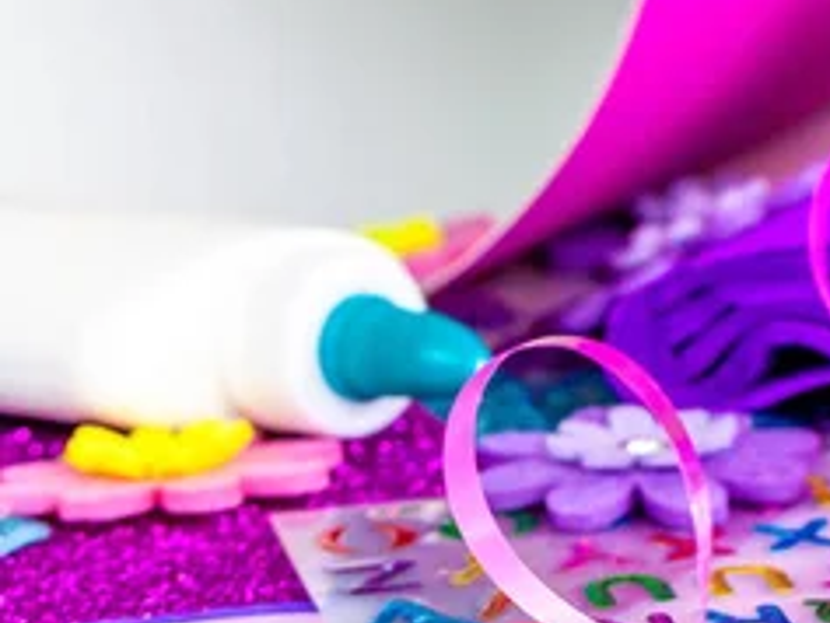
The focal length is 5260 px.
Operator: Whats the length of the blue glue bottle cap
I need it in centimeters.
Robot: around 2.8cm
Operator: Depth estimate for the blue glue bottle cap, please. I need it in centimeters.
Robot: 90.1cm from the camera.
